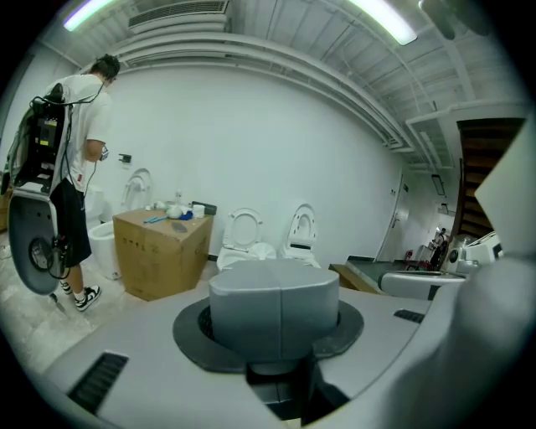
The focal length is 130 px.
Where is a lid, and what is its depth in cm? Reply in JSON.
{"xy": [243, 228], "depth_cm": 119.3}
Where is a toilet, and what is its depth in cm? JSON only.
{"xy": [243, 245], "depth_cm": 119.6}
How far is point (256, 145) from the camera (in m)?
1.313
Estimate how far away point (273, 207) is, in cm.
149.8
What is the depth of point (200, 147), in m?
1.217
